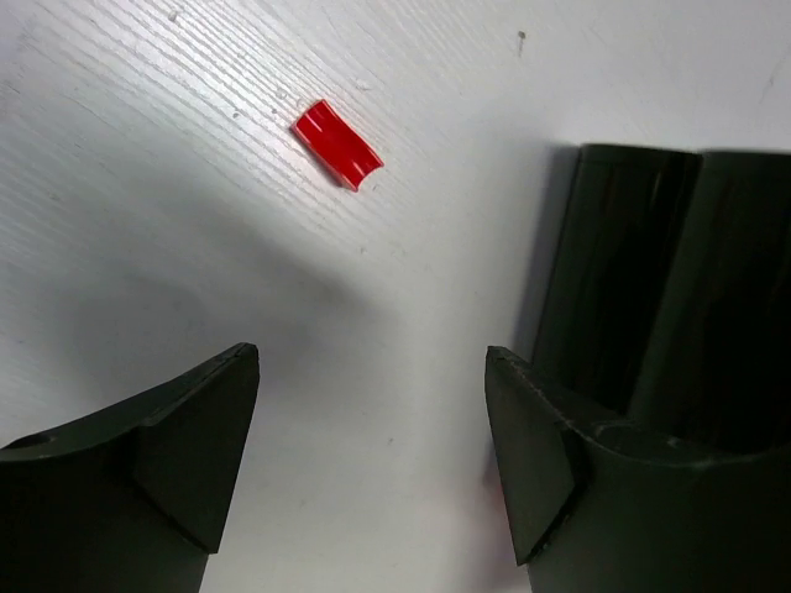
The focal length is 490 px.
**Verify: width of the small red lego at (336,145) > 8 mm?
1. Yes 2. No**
1

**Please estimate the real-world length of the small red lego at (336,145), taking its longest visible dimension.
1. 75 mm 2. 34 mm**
2

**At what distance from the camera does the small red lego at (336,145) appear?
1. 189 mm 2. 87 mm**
1

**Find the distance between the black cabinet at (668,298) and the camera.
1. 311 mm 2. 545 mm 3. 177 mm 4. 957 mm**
3

